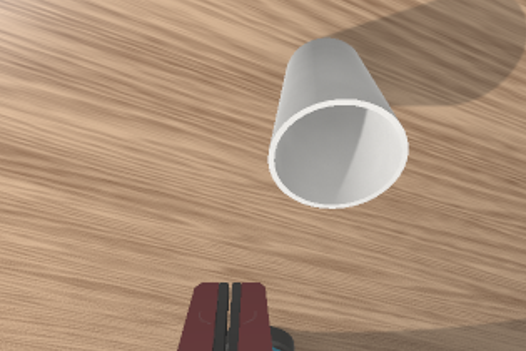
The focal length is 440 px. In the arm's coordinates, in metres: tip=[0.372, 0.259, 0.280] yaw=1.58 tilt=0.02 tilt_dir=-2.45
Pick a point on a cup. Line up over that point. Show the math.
Cup: pixel (334, 137)
Where the gripper would land: (255, 3)
Offset right in the image ≈ 0.048 m
Offset up in the image ≈ -0.068 m
Image right, in the arm's axes = (cos(yaw), sin(yaw)) = (cos(1.58), sin(1.58)) = (-0.009, 1.000)
Image up, in the arm's axes = (-sin(yaw), cos(yaw)) = (-1.000, -0.009)
Move = offset right * image right + offset up * image up = 0.048 * (-0.009, 1.000) + (-0.068) * (-1.000, -0.009) = (0.068, 0.049) m
Target = tip + move = (0.372, 0.259) + (0.068, 0.049) = (0.440, 0.308) m
Length of the move = sqrt(0.068^2 + 0.049^2) = 0.084 m
Lined up before the move (within 0.02 m)? 0.084 >= 0.02, so no
